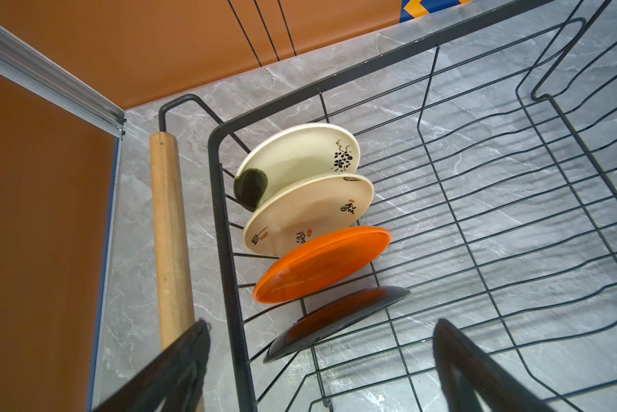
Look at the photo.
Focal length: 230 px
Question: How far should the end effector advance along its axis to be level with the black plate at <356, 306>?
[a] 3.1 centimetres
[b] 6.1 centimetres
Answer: b

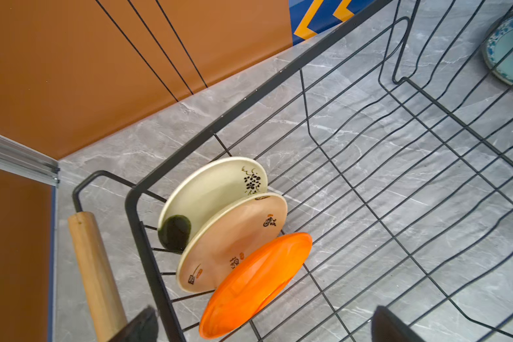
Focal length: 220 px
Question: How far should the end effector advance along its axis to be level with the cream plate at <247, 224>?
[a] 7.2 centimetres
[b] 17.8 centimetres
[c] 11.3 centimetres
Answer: b

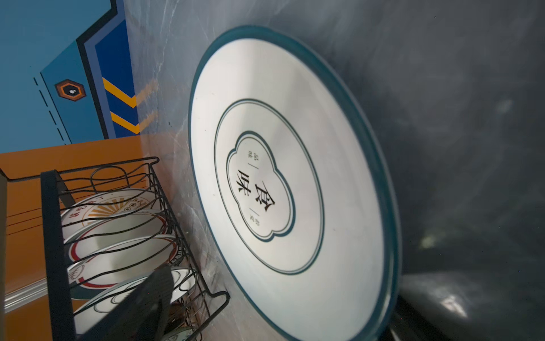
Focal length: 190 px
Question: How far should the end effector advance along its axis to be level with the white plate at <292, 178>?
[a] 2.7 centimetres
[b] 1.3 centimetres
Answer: a

